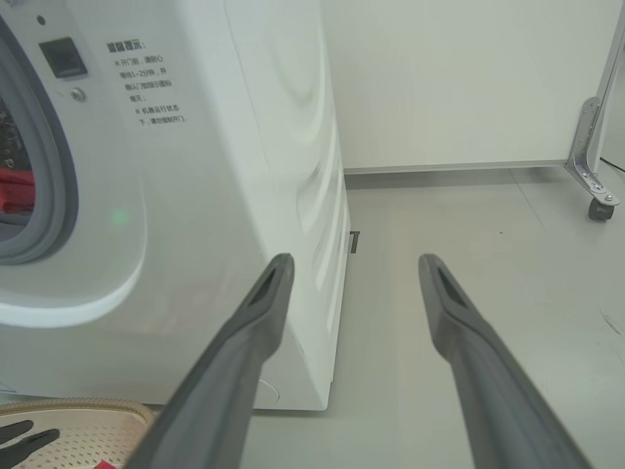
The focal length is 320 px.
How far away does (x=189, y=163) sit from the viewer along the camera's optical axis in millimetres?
216

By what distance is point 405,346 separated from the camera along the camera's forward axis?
500 millimetres

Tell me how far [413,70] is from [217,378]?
0.80 meters

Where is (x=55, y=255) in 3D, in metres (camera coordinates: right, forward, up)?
(-0.244, 0.318, -0.021)

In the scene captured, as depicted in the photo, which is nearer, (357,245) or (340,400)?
(340,400)

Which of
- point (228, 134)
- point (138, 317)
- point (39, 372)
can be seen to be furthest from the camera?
point (39, 372)

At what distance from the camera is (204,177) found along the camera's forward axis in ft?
0.72

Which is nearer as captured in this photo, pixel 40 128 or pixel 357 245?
pixel 40 128

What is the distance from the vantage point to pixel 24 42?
0.20m

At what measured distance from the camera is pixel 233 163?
0.21 metres

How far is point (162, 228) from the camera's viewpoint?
25.2 cm

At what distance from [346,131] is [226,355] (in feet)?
2.66

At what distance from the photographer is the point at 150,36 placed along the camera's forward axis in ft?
0.58

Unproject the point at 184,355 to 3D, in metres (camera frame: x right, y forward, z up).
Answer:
(-0.144, 0.362, -0.136)

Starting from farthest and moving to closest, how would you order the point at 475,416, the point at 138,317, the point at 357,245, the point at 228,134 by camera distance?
the point at 357,245 → the point at 138,317 → the point at 228,134 → the point at 475,416

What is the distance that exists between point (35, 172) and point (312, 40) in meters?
0.37

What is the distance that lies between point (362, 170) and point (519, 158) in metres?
0.40

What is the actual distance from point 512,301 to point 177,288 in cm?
53.6

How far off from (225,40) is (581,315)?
623 mm

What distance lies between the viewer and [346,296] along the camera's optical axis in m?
0.62

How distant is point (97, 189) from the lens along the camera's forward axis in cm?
26.3

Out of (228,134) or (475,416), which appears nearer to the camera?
(475,416)

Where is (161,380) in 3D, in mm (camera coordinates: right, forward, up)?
(-191, 406, -186)
